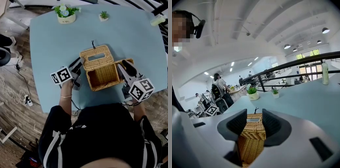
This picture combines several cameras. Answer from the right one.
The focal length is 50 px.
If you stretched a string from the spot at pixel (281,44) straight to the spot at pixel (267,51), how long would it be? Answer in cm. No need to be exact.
roughly 194 centimeters
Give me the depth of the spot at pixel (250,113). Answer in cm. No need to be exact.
roughly 35 centimeters
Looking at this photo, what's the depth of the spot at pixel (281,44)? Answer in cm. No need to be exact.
roughly 389 centimeters
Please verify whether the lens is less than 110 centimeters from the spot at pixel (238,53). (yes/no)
no
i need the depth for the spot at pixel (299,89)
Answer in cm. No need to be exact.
roughly 37 centimeters
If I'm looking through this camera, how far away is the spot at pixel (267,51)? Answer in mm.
roughly 3868 millimeters
